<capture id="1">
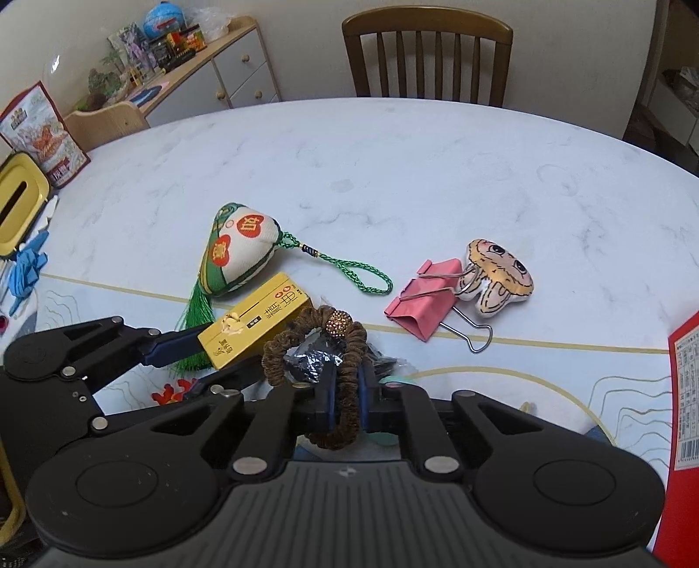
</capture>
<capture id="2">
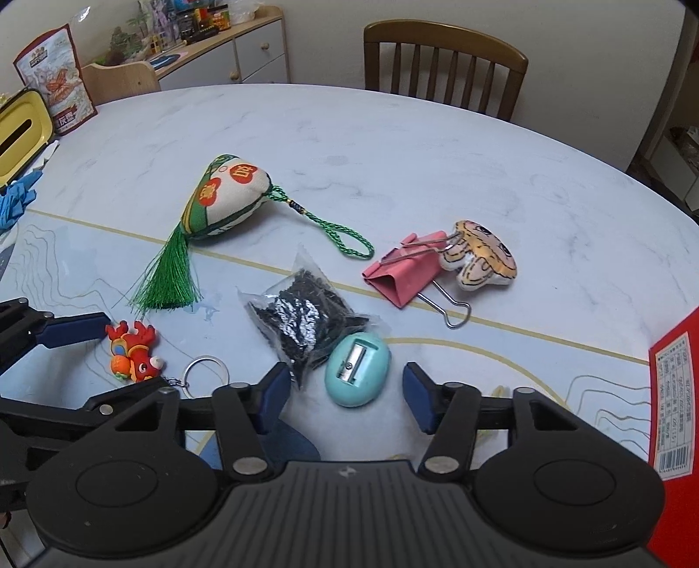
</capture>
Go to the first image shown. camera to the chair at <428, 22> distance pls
approximately 0.61 meters
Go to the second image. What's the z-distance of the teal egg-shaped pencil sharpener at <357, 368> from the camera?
approximately 0.16 meters
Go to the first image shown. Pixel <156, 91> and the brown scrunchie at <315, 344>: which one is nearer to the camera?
the brown scrunchie at <315, 344>
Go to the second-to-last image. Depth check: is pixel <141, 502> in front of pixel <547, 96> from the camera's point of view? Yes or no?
yes
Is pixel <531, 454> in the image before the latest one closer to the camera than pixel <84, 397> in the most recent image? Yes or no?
yes
